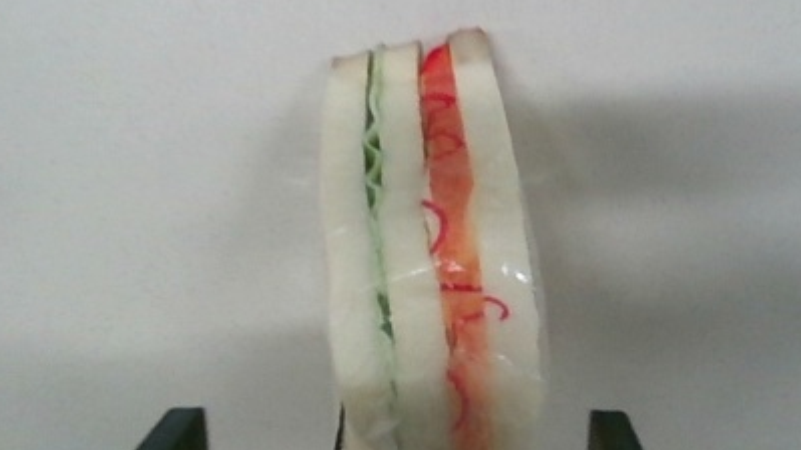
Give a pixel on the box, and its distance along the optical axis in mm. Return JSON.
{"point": null, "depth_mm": null}
